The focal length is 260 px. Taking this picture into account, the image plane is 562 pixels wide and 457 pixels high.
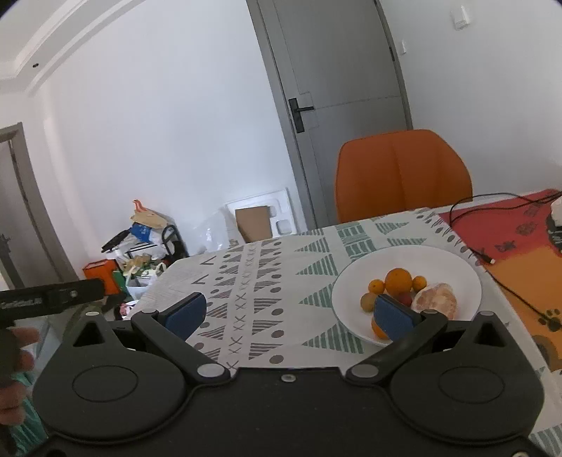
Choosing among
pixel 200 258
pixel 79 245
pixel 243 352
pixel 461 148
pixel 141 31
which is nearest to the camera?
pixel 243 352

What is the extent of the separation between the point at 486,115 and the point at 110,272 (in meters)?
2.880

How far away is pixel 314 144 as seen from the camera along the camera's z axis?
166.9 centimetres

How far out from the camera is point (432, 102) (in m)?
1.189

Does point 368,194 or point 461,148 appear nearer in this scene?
point 368,194

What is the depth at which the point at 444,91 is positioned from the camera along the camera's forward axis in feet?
3.318

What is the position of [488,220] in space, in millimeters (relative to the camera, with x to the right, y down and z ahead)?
(439, -27, 455)

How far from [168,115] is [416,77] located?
1.678m

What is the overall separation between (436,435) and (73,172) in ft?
9.031

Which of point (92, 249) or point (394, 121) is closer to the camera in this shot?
point (394, 121)

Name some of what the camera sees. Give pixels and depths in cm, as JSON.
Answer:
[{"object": "grey door", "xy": [337, 70], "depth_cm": 145.3}, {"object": "orange chair", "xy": [403, 168], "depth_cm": 80.1}, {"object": "peeled citrus", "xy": [436, 299], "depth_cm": 28.4}, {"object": "white plate", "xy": [456, 266], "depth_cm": 32.1}]

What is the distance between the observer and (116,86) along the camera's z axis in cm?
149.6

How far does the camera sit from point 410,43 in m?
1.120

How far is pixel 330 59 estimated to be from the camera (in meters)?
1.424

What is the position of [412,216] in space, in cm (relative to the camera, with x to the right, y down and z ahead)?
(28.3, -3.7, 55.3)

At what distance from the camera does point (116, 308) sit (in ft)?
5.874

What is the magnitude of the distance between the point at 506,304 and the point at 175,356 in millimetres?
370

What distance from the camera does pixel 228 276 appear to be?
1.744 ft
